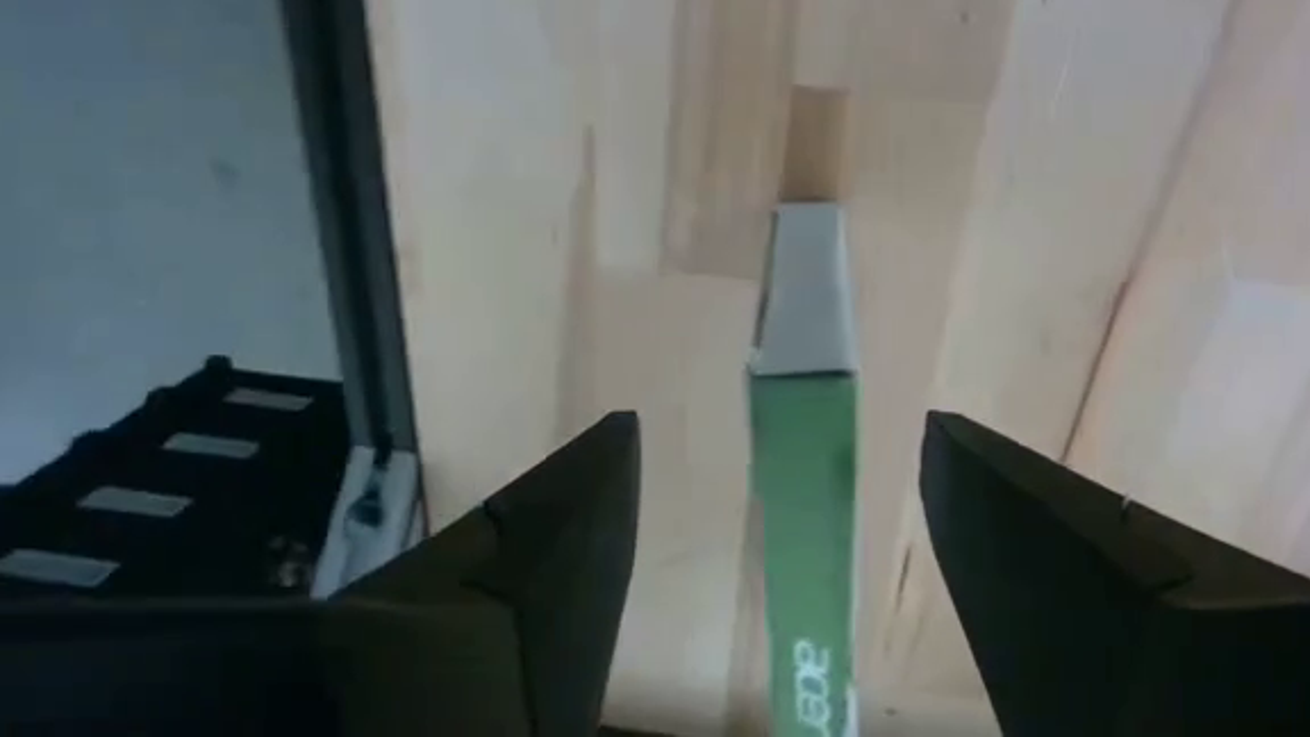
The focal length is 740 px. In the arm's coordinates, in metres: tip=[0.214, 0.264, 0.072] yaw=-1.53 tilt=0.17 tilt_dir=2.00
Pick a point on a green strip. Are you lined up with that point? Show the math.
Green strip: at (801, 490)
Where the gripper would land: (789, 448)
Offset right in the image ≈ 0.002 m
Offset up in the image ≈ -0.007 m
Image right, in the arm's axes = (cos(yaw), sin(yaw)) = (cos(-1.53), sin(-1.53)) = (0.041, -0.999)
Image up, in the arm's axes = (-sin(yaw), cos(yaw)) = (0.999, 0.041)
Move = offset right * image right + offset up * image up = 0.002 * (0.041, -0.999) + (-0.007) * (0.999, 0.041) = (-0.007, -0.002) m
Target = tip + move = (0.214, 0.264) + (-0.007, -0.002) = (0.207, 0.262) m
Distance to move = sqrt((-0.007)^2 + (-0.002)^2) = 0.007 m
Lined up (within 0.02 m)? 0.007 < 0.02, so yes
